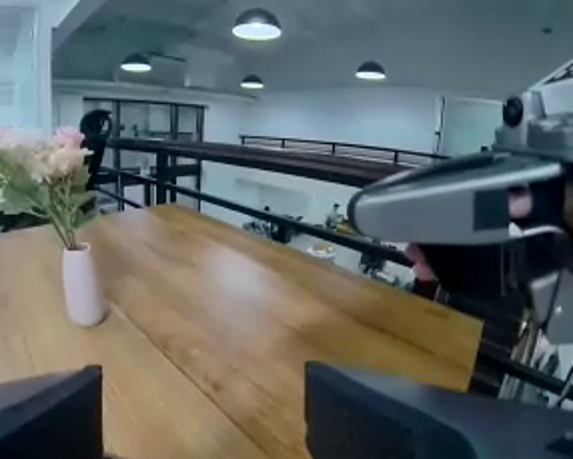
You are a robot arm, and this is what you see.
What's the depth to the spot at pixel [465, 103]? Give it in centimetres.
466.6 cm
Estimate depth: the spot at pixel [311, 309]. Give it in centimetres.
52.5 cm
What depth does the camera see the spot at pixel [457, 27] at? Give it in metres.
3.954 m
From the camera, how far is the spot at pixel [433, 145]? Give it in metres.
4.995 m
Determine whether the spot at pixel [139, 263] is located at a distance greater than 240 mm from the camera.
yes
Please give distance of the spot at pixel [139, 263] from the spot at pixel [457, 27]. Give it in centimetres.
543.9 cm
